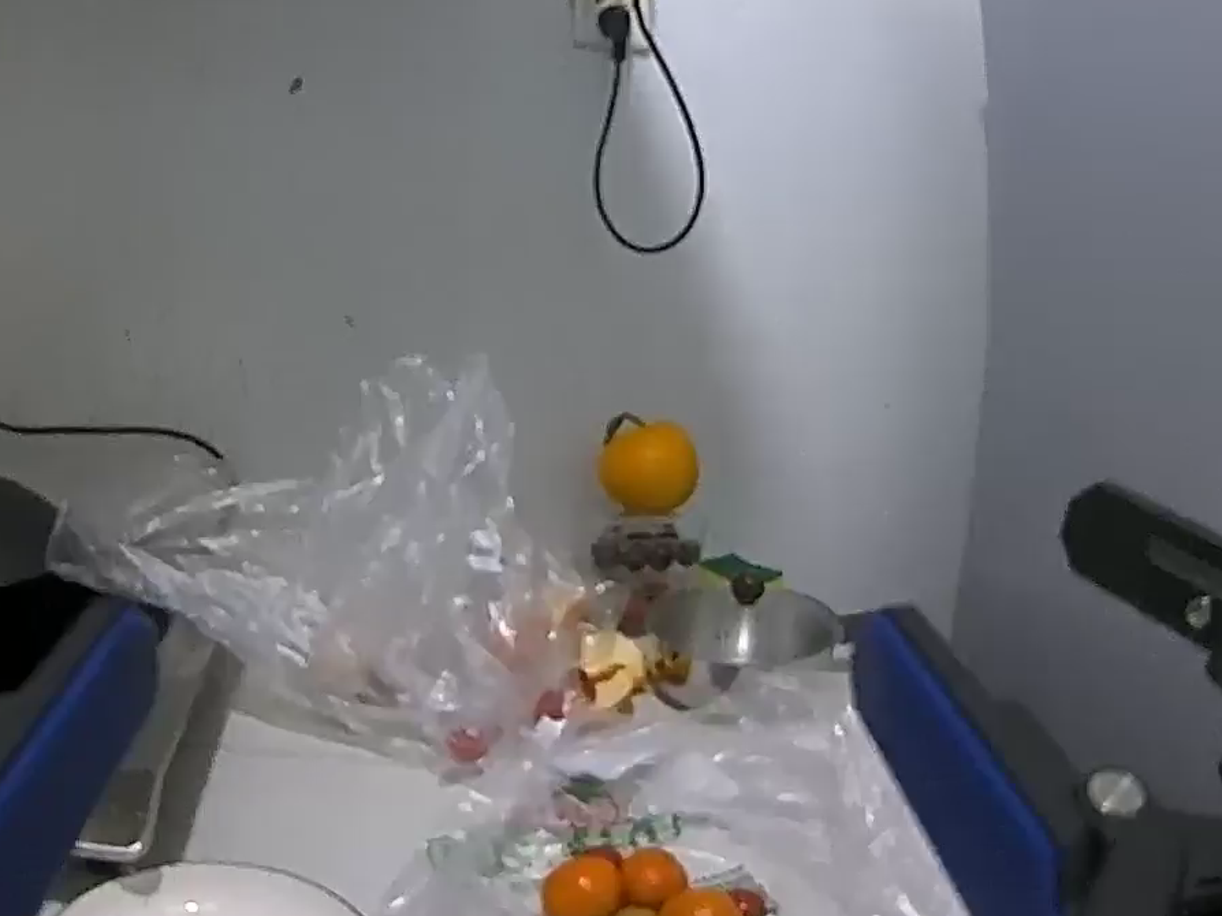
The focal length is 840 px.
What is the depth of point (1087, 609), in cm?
62.4
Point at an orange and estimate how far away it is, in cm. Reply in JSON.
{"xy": [581, 890], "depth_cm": 37.8}
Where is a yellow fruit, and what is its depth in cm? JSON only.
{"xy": [649, 464], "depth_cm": 77.6}
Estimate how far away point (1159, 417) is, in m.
0.550
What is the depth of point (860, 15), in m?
0.921
